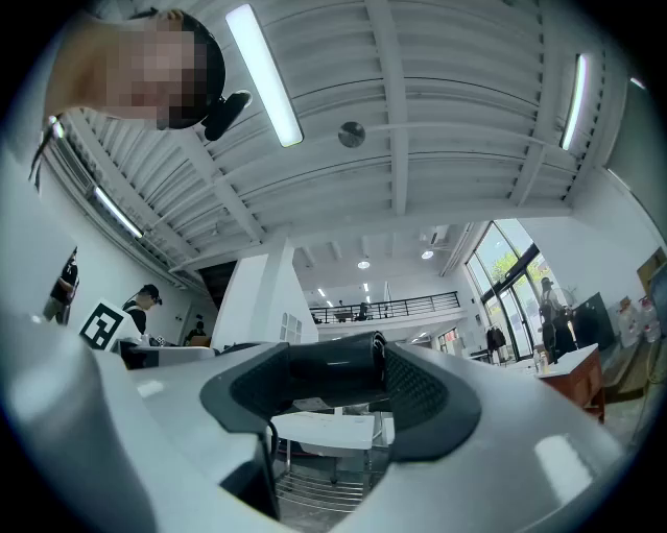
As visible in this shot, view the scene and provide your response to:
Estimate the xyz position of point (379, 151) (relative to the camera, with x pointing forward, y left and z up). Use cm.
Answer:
(131.7, -45.4, 113.8)

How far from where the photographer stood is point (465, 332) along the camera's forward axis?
5.568 metres

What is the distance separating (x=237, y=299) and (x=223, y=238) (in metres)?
1.054

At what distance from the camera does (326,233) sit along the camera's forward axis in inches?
74.62

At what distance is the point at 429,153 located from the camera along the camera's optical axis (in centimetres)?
125.9

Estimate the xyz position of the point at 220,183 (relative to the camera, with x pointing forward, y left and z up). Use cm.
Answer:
(142.1, 126.8, 93.8)

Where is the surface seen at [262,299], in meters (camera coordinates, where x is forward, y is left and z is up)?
(1.511, 0.726, -0.342)

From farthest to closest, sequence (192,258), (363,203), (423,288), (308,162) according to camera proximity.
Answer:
1. (423,288)
2. (192,258)
3. (363,203)
4. (308,162)

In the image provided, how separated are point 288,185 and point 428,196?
1.676m

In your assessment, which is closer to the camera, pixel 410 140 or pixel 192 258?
pixel 410 140

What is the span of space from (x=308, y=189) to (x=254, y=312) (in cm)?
145.3

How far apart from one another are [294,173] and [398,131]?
3.561 feet

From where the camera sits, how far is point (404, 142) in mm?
1088

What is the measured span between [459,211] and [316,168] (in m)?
1.771

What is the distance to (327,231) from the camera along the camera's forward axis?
1.886 m

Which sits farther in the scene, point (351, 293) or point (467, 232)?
point (351, 293)

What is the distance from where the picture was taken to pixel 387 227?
1.817 m

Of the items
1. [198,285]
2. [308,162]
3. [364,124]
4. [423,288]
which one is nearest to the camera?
[364,124]

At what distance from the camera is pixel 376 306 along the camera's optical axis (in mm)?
7570

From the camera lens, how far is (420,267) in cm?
736.4

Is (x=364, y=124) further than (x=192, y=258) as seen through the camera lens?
No

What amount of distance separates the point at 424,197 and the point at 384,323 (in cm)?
606.0

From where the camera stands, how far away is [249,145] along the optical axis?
121.4 centimetres
